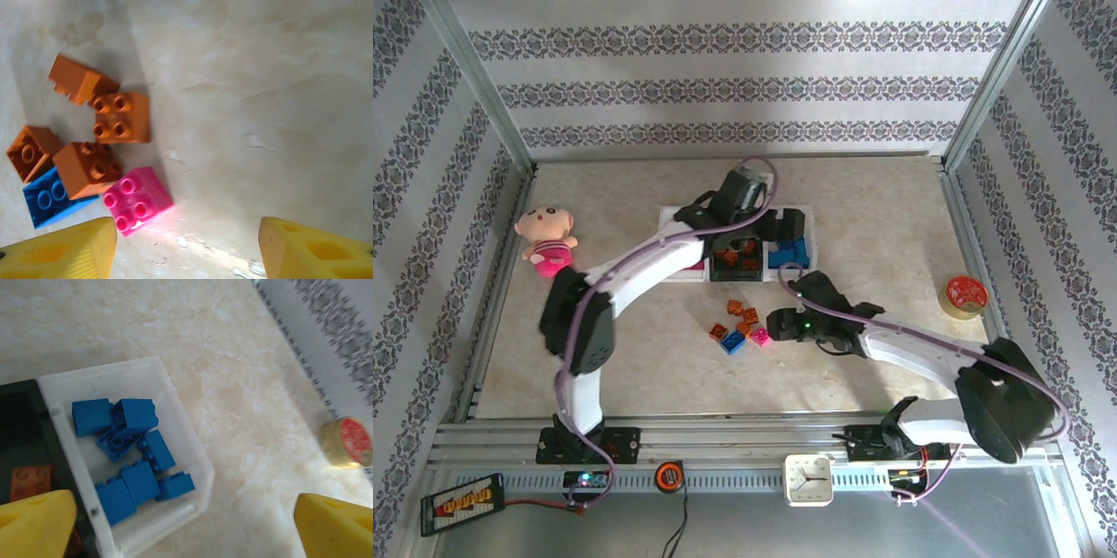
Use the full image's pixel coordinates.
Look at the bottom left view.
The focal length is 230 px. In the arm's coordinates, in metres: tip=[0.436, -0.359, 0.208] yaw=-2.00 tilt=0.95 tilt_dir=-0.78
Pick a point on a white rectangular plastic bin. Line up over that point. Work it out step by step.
White rectangular plastic bin: at (192, 447)
Going straight down, the gripper lands at: (115, 512)
Offset right in the image ~ 0.063 m
Offset up in the image ~ 0.063 m
Image right, in the arm's axes = (cos(yaw), sin(yaw)) = (cos(-2.00), sin(-2.00)) = (-0.416, -0.909)
Image up, in the arm's axes = (-sin(yaw), cos(yaw)) = (0.909, -0.416)
Move = offset right * image right + offset up * image up = 0.063 * (-0.416, -0.909) + 0.063 * (0.909, -0.416) = (0.031, -0.083) m
Goal = tip + move = (0.436, -0.359) + (0.031, -0.083) = (0.467, -0.442) m
Distance to move = sqrt(0.031**2 + (-0.083)**2) = 0.089 m
Lined up before the move (within 0.02 m)? 0.089 >= 0.02, so no
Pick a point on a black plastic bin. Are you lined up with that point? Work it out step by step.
Black plastic bin: at (20, 424)
Going straight down, the gripper lands at: (115, 512)
Offset right in the image ~ -0.102 m
Offset up in the image ~ 0.081 m
Image right, in the arm's axes = (cos(yaw), sin(yaw)) = (cos(-2.00), sin(-2.00)) = (-0.416, -0.909)
Image up, in the arm's axes = (-sin(yaw), cos(yaw)) = (0.909, -0.416)
Move = offset right * image right + offset up * image up = -0.102 * (-0.416, -0.909) + 0.081 * (0.909, -0.416) = (0.116, 0.059) m
Goal = tip + move = (0.436, -0.359) + (0.116, 0.059) = (0.552, -0.300) m
Distance to move = sqrt(0.116**2 + 0.059**2) = 0.130 m
Lined up (within 0.02 m)? 0.130 >= 0.02, so no
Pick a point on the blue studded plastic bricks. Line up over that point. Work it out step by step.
Blue studded plastic bricks: at (140, 482)
Going straight down, the gripper lands at: (115, 512)
Offset right in the image ~ 0.022 m
Offset up in the image ~ 0.030 m
Image right, in the arm's axes = (cos(yaw), sin(yaw)) = (cos(-2.00), sin(-2.00)) = (-0.416, -0.909)
Image up, in the arm's axes = (-sin(yaw), cos(yaw)) = (0.909, -0.416)
Move = offset right * image right + offset up * image up = 0.022 * (-0.416, -0.909) + 0.030 * (0.909, -0.416) = (0.018, -0.032) m
Goal = tip + move = (0.436, -0.359) + (0.018, -0.032) = (0.454, -0.391) m
Distance to move = sqrt(0.018**2 + (-0.032)**2) = 0.037 m
Lined up before the move (within 0.02 m)? 0.037 >= 0.02, so no
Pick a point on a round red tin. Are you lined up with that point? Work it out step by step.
Round red tin: at (348, 443)
Going straight down, the gripper lands at: (115, 512)
Offset right in the image ~ 0.391 m
Offset up in the image ~ 0.121 m
Image right, in the arm's axes = (cos(yaw), sin(yaw)) = (cos(-2.00), sin(-2.00)) = (-0.416, -0.909)
Image up, in the arm's axes = (-sin(yaw), cos(yaw)) = (0.909, -0.416)
Move = offset right * image right + offset up * image up = 0.391 * (-0.416, -0.909) + 0.121 * (0.909, -0.416) = (-0.053, -0.406) m
Goal = tip + move = (0.436, -0.359) + (-0.053, -0.406) = (0.383, -0.765) m
Distance to move = sqrt((-0.053)**2 + (-0.406)**2) = 0.409 m
Lined up (within 0.02 m)? 0.409 >= 0.02, so no
